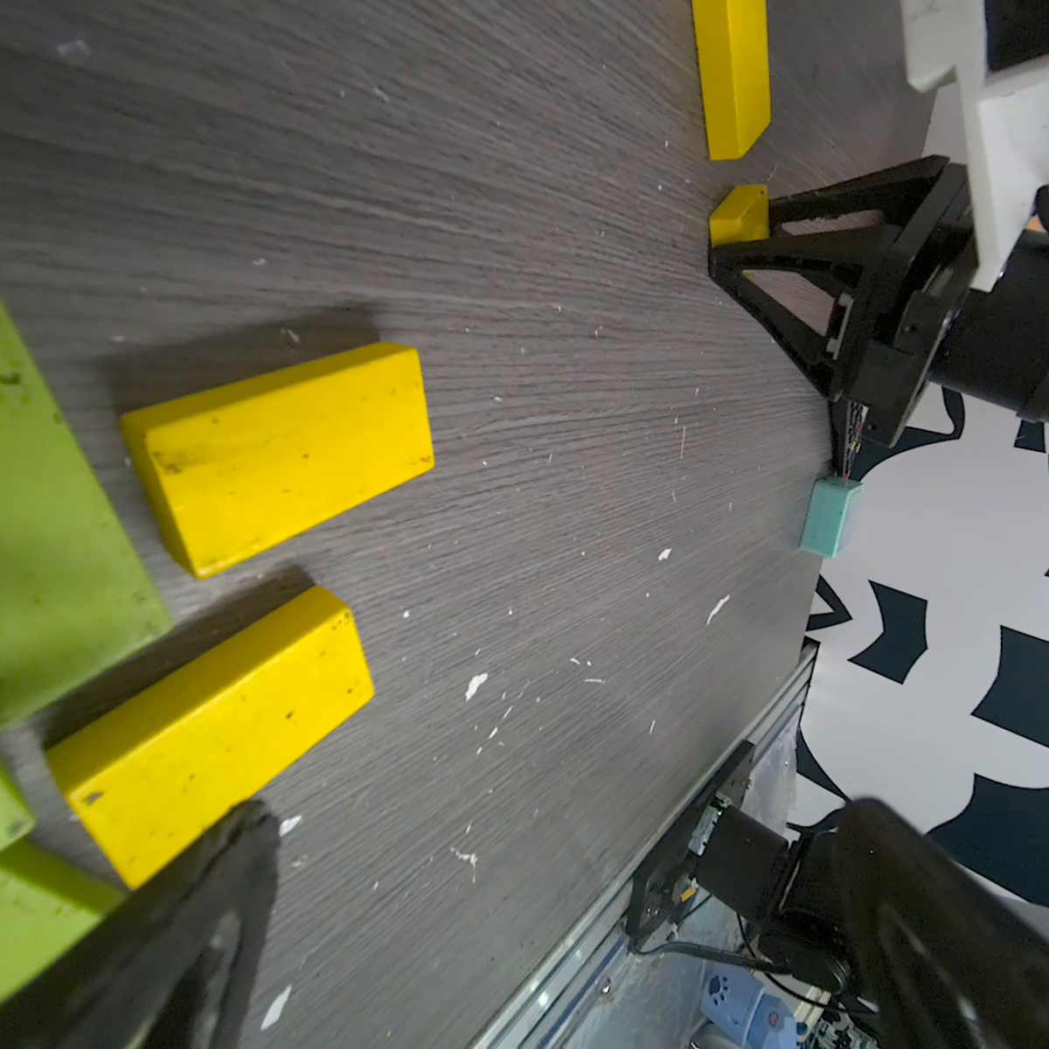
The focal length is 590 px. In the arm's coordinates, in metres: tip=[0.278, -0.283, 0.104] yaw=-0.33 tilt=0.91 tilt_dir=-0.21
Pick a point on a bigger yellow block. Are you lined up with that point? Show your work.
Bigger yellow block: at (732, 41)
Where the gripper would land if lowered straight down: (302, 660)
Gap right in the image ≈ 0.189 m
Gap up in the image ≈ 0.150 m
Image right, in the arm's axes = (cos(yaw), sin(yaw)) = (cos(-0.33), sin(-0.33)) = (0.946, -0.324)
Image up, in the arm's axes = (-sin(yaw), cos(yaw)) = (0.324, 0.946)
Move = gap right × image right + gap up × image up = 0.189 × (0.946, -0.324) + 0.150 × (0.324, 0.946) = (0.227, 0.081) m
New position = tip + move = (0.278, -0.283) + (0.227, 0.081) = (0.505, -0.202) m
Length of the move = √(0.227² + 0.081²) = 0.241 m
Lined up (within 0.02 m)? 0.241 ≥ 0.02, so no
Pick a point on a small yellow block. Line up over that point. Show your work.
Small yellow block: at (191, 748)
Where the gripper would land if lowered straight down: (302, 660)
Gap right in the image ≈ -0.026 m
Gap up in the image ≈ -0.007 m
Image right, in the arm's axes = (cos(yaw), sin(yaw)) = (cos(-0.33), sin(-0.33)) = (0.946, -0.324)
Image up, in the arm's axes = (-sin(yaw), cos(yaw)) = (0.324, 0.946)
Move = gap right × image right + gap up × image up = -0.026 × (0.946, -0.324) + (-0.007) × (0.324, 0.946) = (-0.027, 0.002) m
New position = tip + move = (0.278, -0.283) + (-0.027, 0.002) = (0.251, -0.281) m
Length of the move = √((-0.027)² + 0.002²) = 0.027 m
Already lined up (within 0.02 m)? 0.027 ≥ 0.02, so no
